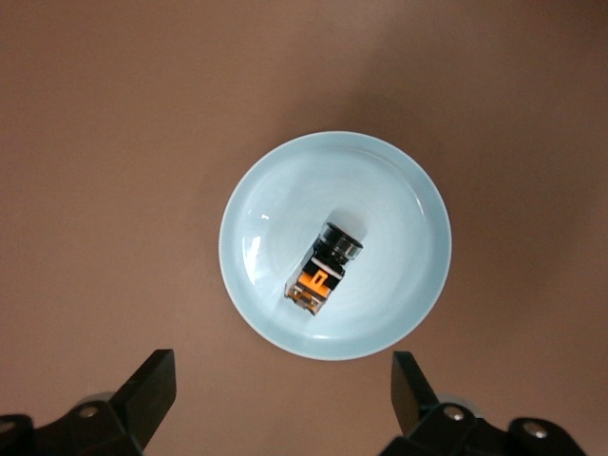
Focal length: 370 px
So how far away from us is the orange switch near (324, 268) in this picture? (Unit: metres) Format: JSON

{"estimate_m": 0.274}

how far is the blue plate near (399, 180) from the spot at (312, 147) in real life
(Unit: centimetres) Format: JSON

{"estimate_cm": 7.5}

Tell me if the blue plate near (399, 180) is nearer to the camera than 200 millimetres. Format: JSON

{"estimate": false}

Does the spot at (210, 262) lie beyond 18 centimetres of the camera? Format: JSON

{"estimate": true}

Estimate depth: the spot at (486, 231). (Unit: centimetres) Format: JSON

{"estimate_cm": 31.1}

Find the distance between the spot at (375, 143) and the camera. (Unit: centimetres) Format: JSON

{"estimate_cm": 28.4}

